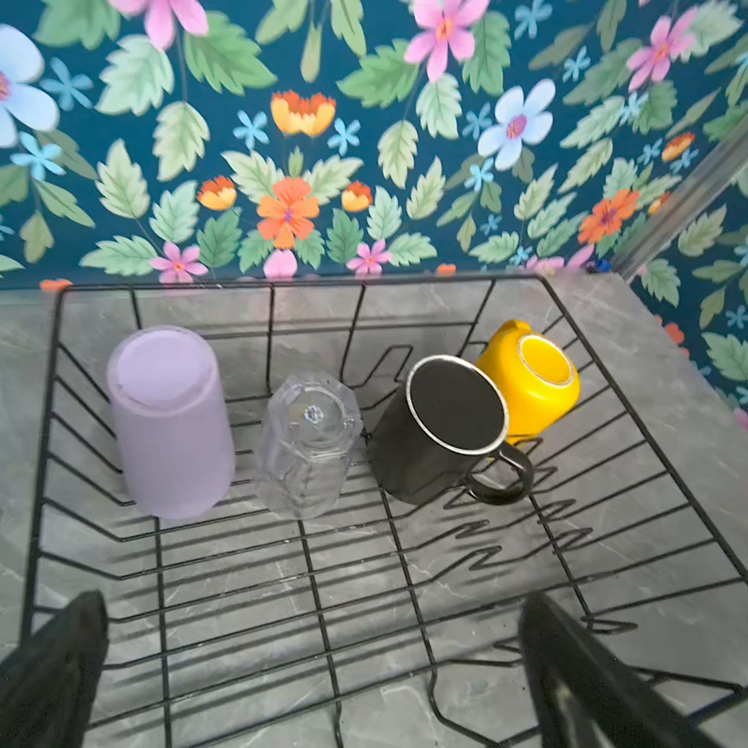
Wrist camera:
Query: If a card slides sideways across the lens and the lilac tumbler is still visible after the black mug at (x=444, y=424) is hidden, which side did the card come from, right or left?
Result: right
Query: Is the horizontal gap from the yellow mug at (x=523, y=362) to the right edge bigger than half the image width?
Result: no
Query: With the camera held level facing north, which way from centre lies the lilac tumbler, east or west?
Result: west
